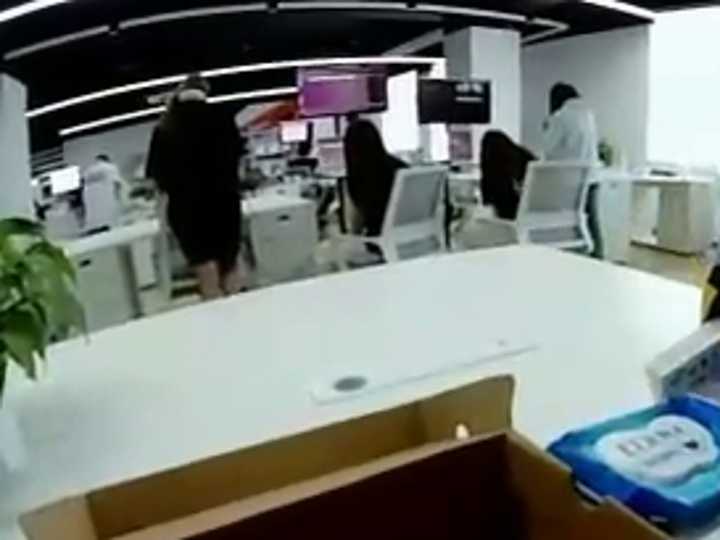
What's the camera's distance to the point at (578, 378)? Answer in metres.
Approximately 0.589 metres
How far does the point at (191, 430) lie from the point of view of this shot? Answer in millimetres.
Approximately 581 millimetres
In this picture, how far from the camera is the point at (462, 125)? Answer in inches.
Approximately 162.0 inches
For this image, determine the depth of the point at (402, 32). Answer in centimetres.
Approximately 700.1 centimetres
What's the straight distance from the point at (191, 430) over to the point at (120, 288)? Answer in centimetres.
Approximately 276.1 centimetres
